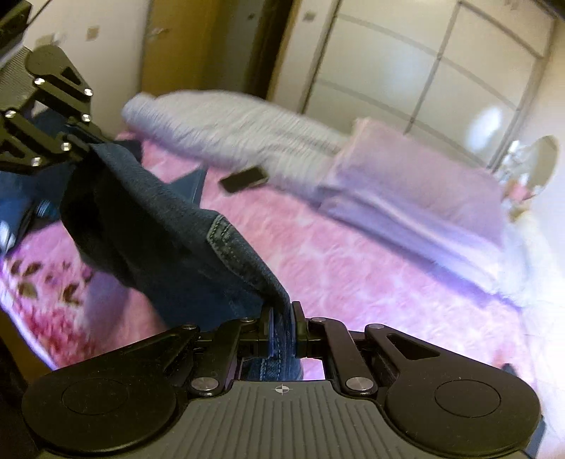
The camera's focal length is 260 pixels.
### what depth is the rolled grey blanket at pixel (226, 131) at
93.2 centimetres.

### Can you tell if the white wardrobe at pixel (441, 60) is more than 300 centimetres away from the camera?
No.

### When you look at this photo, can you tell me which of the two, the pink bedspread at pixel (353, 275) or the phone at pixel (244, 179), is positioned farther away from the camera that took it?
The phone.

### Pick the nearer of the spot at (372, 188) and the spot at (223, 133).
The spot at (372, 188).

### I'd like to know the distance between the phone at pixel (244, 179) and the rolled grey blanket at pixel (226, 131).
23.6 centimetres.

### Of the two, the spot at (426, 105) and the spot at (224, 250), which one is farther back?
The spot at (426, 105).

